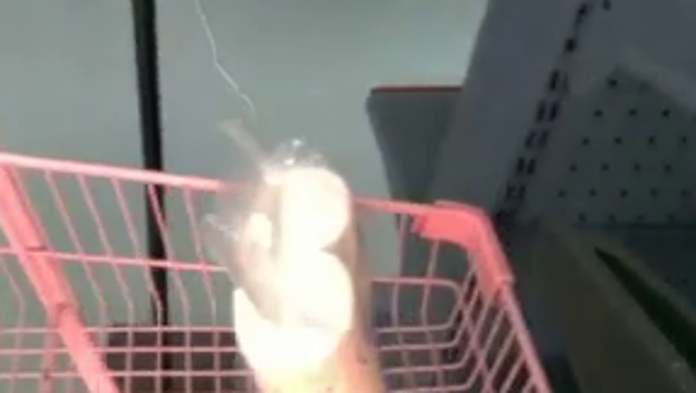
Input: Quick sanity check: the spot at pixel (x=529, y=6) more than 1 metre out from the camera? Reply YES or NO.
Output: NO.
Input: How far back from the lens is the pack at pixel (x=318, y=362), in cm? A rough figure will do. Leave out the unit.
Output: 44
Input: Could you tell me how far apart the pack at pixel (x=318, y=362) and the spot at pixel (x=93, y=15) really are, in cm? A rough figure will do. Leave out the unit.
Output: 185
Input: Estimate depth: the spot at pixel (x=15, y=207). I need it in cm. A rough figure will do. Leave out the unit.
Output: 62
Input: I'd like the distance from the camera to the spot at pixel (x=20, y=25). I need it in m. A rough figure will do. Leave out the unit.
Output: 2.00
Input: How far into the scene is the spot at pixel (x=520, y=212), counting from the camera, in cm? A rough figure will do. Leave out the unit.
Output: 69
